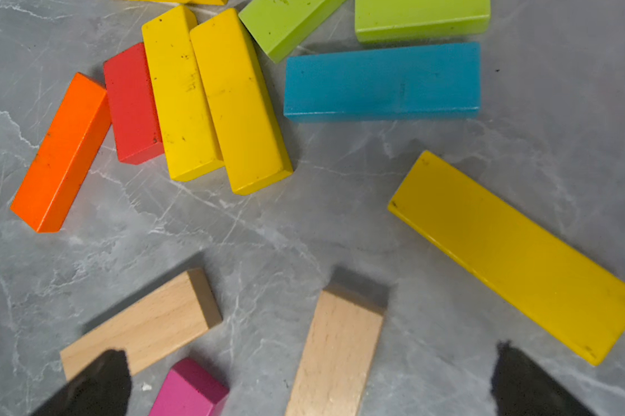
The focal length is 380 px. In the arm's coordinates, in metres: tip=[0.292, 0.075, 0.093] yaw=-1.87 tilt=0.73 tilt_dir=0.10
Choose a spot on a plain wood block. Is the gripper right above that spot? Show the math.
Plain wood block: at (345, 328)
Where the gripper would land: (352, 318)
Offset right in the image ≈ -0.003 m
Offset up in the image ≈ -0.005 m
Image right, in the arm's axes = (cos(yaw), sin(yaw)) = (cos(-1.87), sin(-1.87)) = (-0.295, -0.956)
Image up, in the arm's axes = (-sin(yaw), cos(yaw)) = (0.956, -0.295)
Move = offset right × image right + offset up × image up = -0.003 × (-0.295, -0.956) + (-0.005) × (0.956, -0.295) = (-0.004, 0.004) m
Target = tip + move = (0.292, 0.075) + (-0.004, 0.004) = (0.288, 0.079) m
Length of the move = √((-0.004)² + 0.004²) = 0.006 m
Lined up (within 0.02 m)? 0.006 < 0.02, so yes
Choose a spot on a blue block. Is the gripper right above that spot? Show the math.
Blue block: at (419, 81)
Where the gripper would land: (352, 318)
Offset right in the image ≈ 0.033 m
Offset up in the image ≈ 0.096 m
Image right, in the arm's axes = (cos(yaw), sin(yaw)) = (cos(-1.87), sin(-1.87)) = (-0.295, -0.956)
Image up, in the arm's axes = (-sin(yaw), cos(yaw)) = (0.956, -0.295)
Move = offset right × image right + offset up × image up = 0.033 × (-0.295, -0.956) + 0.096 × (0.956, -0.295) = (0.082, -0.060) m
Target = tip + move = (0.292, 0.075) + (0.082, -0.060) = (0.374, 0.015) m
Length of the move = √(0.082² + (-0.060)²) = 0.102 m
Lined up (within 0.02 m)? 0.102 ≥ 0.02, so no
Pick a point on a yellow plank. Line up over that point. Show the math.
Yellow plank: at (576, 300)
Where the gripper would land: (352, 318)
Offset right in the image ≈ 0.085 m
Offset up in the image ≈ 0.010 m
Image right, in the arm's axes = (cos(yaw), sin(yaw)) = (cos(-1.87), sin(-1.87)) = (-0.295, -0.956)
Image up, in the arm's axes = (-sin(yaw), cos(yaw)) = (0.956, -0.295)
Move = offset right × image right + offset up × image up = 0.085 × (-0.295, -0.956) + 0.010 × (0.956, -0.295) = (-0.016, -0.084) m
Target = tip + move = (0.292, 0.075) + (-0.016, -0.084) = (0.276, -0.009) m
Length of the move = √((-0.016)² + (-0.084)²) = 0.086 m
Lined up before the move (within 0.02 m)? 0.086 ≥ 0.02, so no
